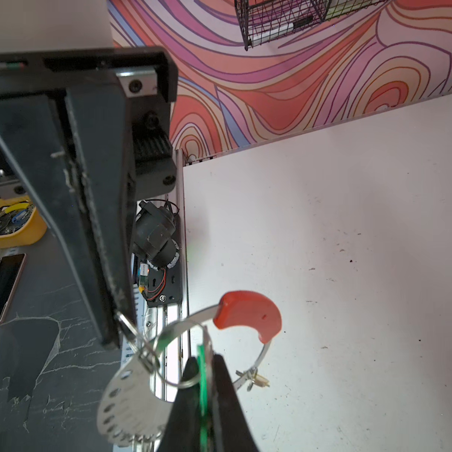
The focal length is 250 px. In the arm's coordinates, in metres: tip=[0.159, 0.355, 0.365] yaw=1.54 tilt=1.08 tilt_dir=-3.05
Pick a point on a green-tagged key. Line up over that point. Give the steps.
Green-tagged key: pixel (203, 376)
Where the gripper would land: (253, 400)
Error right in the picture ≈ 0.005 m (measured parallel to the ground, though from here the point appears left of the landing spot)
Error up in the picture ≈ -0.004 m
Picture right, in the arm's axes = (cos(yaw), sin(yaw)) = (cos(1.54), sin(1.54)) = (0.031, 1.000)
Picture up, in the arm's axes = (-sin(yaw), cos(yaw)) = (-1.000, 0.031)
Move = error right × picture right + error up × picture up = 0.005 × (0.031, 1.000) + (-0.004) × (-1.000, 0.031) = (0.004, 0.005) m
Target = tip + move = (0.159, 0.355) + (0.004, 0.005) = (0.163, 0.360) m
Length of the move = √(0.004² + 0.005²) = 0.006 m
Lined up before moving (within 0.02 m)? 0.006 < 0.02, so yes
